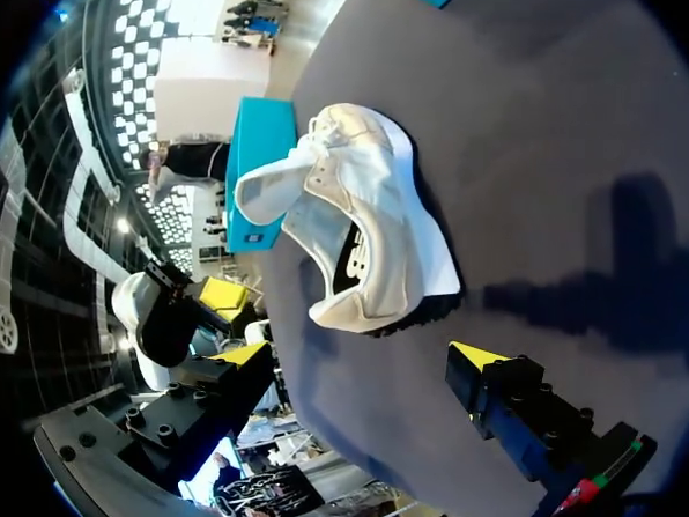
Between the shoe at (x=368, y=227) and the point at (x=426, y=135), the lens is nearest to the shoe at (x=368, y=227).
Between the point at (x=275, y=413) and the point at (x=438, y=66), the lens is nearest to the point at (x=438, y=66).
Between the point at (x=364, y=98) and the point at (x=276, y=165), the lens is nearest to the point at (x=276, y=165).
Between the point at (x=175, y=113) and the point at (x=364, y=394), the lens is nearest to the point at (x=364, y=394).
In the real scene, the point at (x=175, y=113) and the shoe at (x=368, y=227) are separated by 5.745 metres, point to point.
